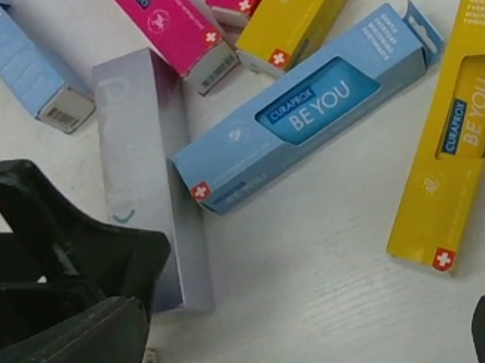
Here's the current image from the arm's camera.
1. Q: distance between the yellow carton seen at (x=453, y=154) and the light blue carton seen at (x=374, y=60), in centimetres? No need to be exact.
The distance is about 7 cm.
